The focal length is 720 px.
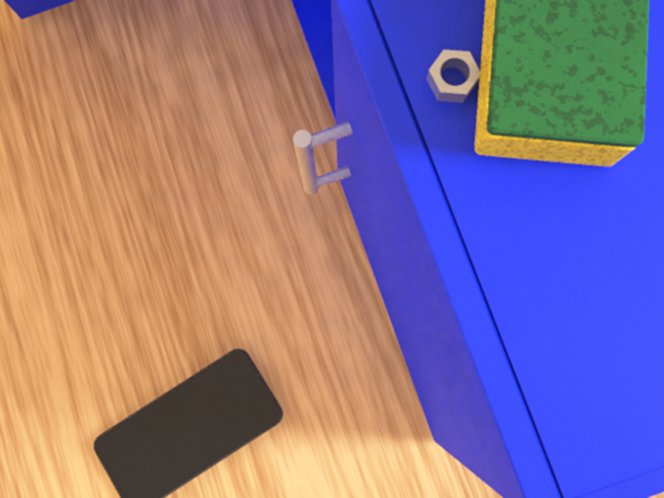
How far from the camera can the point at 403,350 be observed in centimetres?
59.4

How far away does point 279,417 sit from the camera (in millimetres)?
605

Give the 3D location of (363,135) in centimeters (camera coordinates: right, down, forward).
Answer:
(1.7, -6.1, 39.0)

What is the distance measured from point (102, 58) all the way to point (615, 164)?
512mm

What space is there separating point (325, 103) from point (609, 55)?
15.57 inches

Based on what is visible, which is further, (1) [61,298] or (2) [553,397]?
(1) [61,298]

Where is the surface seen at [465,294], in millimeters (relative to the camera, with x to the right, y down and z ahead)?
(56, 19, 303)

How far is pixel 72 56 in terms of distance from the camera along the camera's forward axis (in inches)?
26.38

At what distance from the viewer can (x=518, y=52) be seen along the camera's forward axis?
0.285m

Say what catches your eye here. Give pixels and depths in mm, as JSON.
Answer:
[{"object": "nut", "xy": [456, 62], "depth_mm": 314}, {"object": "phone", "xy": [189, 428], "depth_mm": 604}]

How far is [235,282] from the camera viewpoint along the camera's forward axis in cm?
63.2

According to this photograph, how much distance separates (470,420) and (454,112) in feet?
0.499

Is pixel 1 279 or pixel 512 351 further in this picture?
pixel 1 279

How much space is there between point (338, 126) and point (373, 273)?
0.704ft

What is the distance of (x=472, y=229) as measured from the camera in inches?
12.09

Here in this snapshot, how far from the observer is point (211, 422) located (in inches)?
23.81

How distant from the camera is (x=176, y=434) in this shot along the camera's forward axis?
0.604 meters

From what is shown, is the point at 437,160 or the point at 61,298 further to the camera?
the point at 61,298
